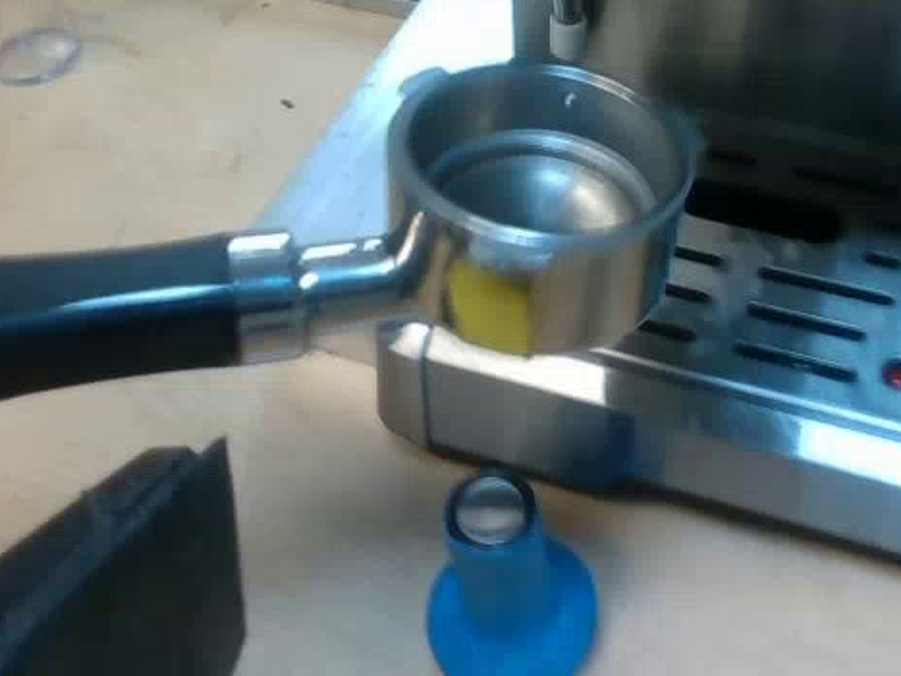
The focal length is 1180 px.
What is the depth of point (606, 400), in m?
0.35
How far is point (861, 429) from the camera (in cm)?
33.4
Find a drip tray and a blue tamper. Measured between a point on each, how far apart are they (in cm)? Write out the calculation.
Drip tray: at (863, 342), depth: about 35.3 cm
Blue tamper: at (512, 607), depth: about 31.9 cm
Offset in the image plane: about 12.2 cm
Depth offset = 35.3 - 31.9 = 3.4 cm
Total distance = sqrt(offset in the image plane^2 + depth offset^2) = sqrt(12.2^2 + 3.4^2) = 12.7 cm
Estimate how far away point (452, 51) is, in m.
0.46
